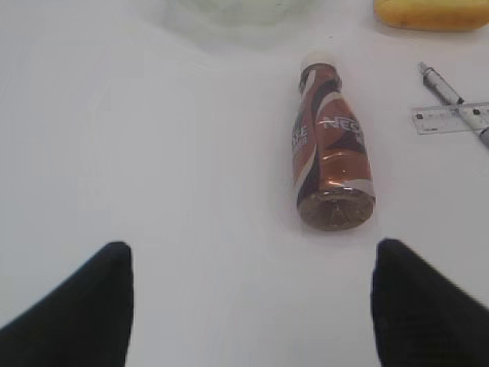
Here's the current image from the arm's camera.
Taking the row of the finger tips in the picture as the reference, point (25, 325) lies below it.
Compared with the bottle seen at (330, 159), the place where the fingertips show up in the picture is lower.
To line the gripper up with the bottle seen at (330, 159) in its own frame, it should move 6 cm right and 7 cm down.
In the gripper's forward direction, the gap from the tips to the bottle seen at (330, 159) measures 23 cm.
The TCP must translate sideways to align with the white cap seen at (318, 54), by 6 cm right.
